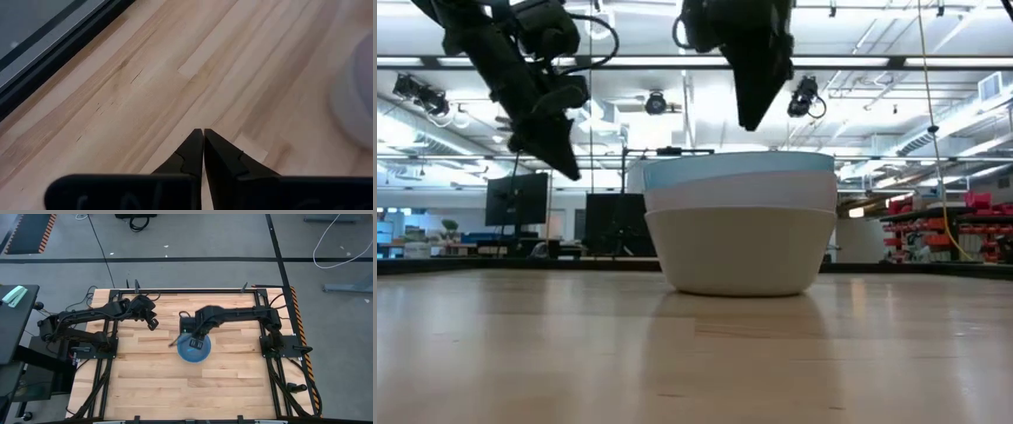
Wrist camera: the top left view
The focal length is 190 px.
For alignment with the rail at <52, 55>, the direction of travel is left.
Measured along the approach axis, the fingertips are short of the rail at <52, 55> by 15.6 cm.
